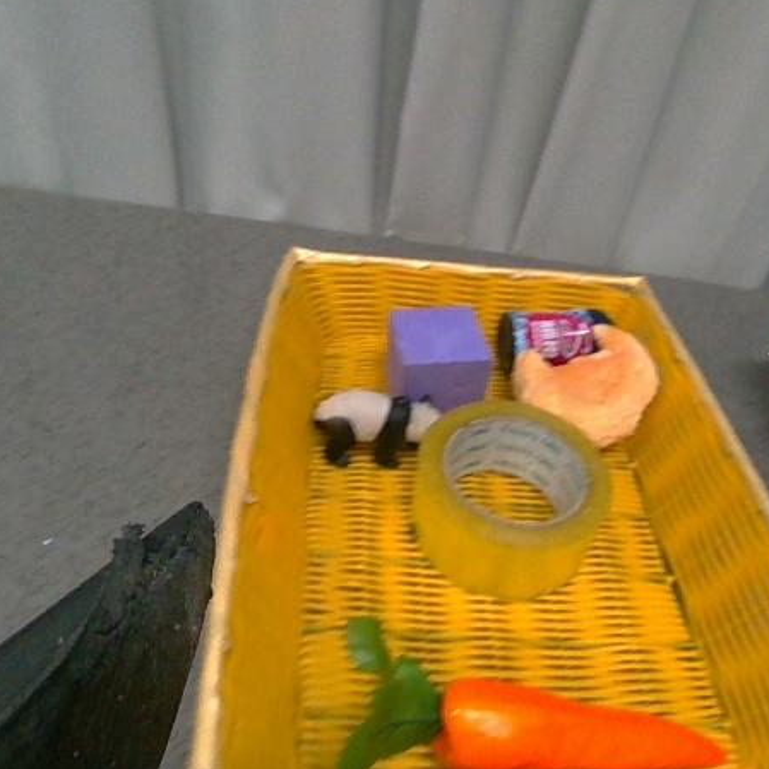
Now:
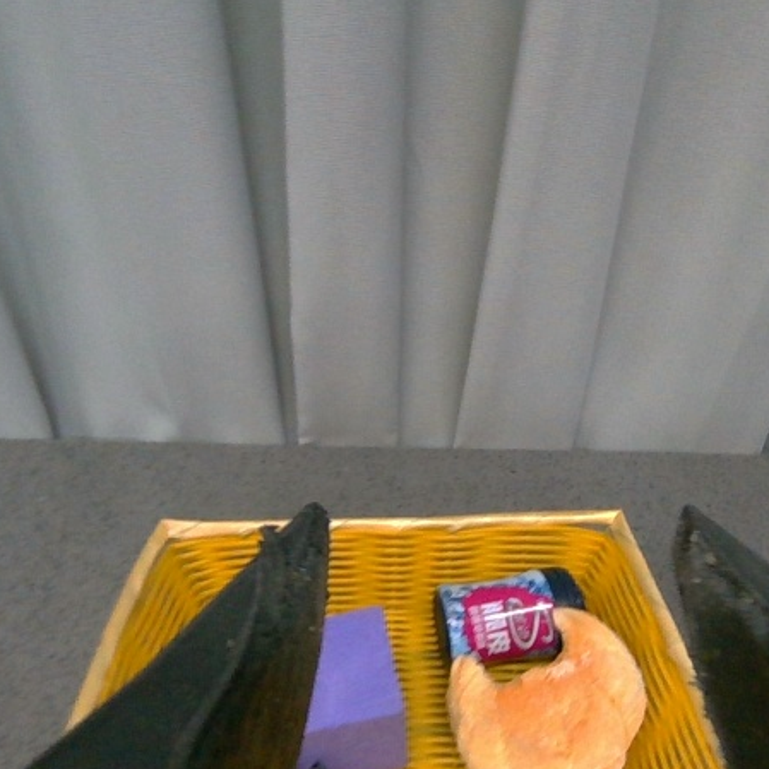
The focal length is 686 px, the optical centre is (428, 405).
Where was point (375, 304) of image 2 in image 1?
[469, 108]
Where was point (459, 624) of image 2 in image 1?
[522, 331]
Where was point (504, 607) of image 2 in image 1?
[556, 324]
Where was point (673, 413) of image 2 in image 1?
[693, 242]
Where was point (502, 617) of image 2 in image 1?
[554, 331]
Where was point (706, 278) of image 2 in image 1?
[736, 117]
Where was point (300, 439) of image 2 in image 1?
[387, 231]
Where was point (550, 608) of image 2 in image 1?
[589, 330]
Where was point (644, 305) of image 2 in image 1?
[683, 138]
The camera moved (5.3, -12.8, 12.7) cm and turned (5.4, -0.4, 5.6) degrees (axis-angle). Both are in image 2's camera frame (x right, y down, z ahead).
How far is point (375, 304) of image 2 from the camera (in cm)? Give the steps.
Same point in image 1: (469, 108)
Lens distortion: small
With the camera's turn undone = (469, 108) rotated by (-5.4, 0.4, -5.6) degrees = (447, 179)
Parallax in y = 179 − 304 = -125 px
Pixels from centre = 179 − 405 = -226 px
Depth = (focal length × move down − pixels from centre × move ahead) / parallax = (686 × (-12.8) − (-226) × 12.7) / (-125) = (-8780.8 − (-2870.2)) / (-125) = -5910.6 / (-125) = 47.3 cm
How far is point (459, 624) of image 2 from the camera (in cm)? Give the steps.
Same point in image 1: (522, 331)
Lens distortion: small
With the camera's turn undone = (522, 331) rotated by (-5.4, 0.4, -5.6) degrees = (522, 387)
Parallax in y = 387 − 624 = -237 px
Pixels from centre = 387 − 405 = -18 px
Depth = (focal length × move down − pixels from centre × move ahead) / parallax = (686 × (-12.8) − (-18) × 12.7) / (-237) = (-8780.8 − (-228.6)) / (-237) = -8552.2 / (-237) = 36.1 cm
